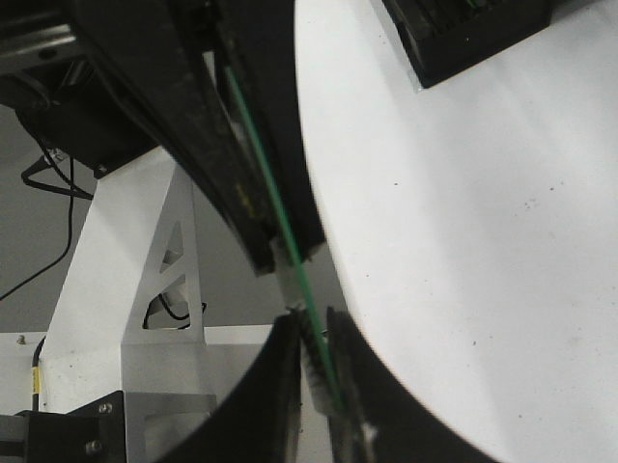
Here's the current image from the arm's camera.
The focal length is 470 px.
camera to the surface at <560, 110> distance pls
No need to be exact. 30 centimeters.
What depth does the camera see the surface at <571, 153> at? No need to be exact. 29 centimeters.
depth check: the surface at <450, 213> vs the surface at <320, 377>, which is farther The surface at <450, 213>.
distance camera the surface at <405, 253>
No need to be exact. 31 centimeters.
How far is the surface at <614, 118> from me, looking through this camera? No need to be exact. 29 centimeters.
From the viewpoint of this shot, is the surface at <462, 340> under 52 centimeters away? Yes.
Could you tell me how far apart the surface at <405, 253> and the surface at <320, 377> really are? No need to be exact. 22 centimeters.
